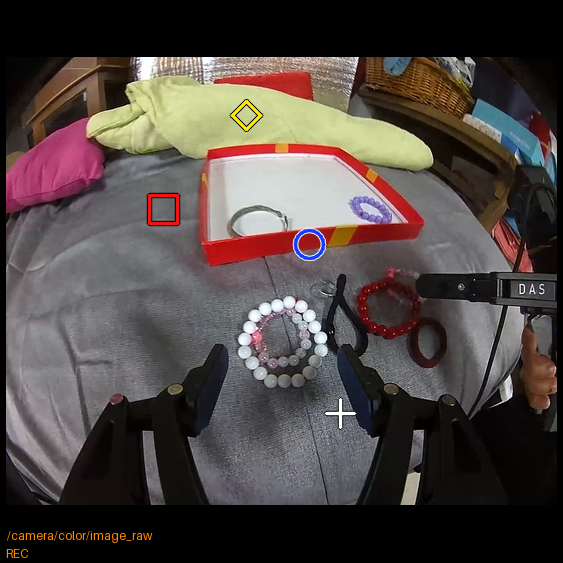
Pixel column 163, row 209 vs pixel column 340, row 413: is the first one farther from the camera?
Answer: Yep.
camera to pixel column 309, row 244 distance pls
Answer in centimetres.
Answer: 20.2 cm.
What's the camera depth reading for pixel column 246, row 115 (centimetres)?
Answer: 29.6 cm.
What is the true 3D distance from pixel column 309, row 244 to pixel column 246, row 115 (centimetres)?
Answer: 32.5 cm.
